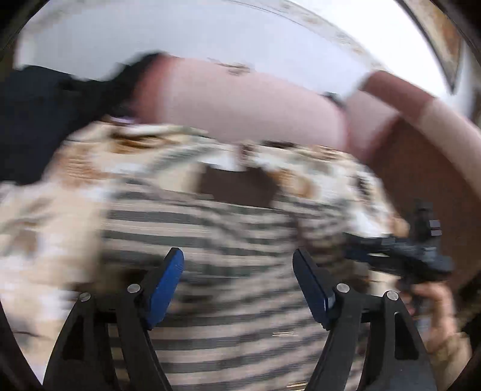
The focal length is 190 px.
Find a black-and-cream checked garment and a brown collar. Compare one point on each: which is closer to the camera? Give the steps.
Black-and-cream checked garment: at (228, 240), depth ≈ 25.1 cm
Brown collar: at (237, 186), depth ≈ 34.1 cm
Depths: 25.1 < 34.1
Answer: black-and-cream checked garment
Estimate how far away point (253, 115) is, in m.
0.49
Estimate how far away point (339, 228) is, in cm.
35.5
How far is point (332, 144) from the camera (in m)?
0.60
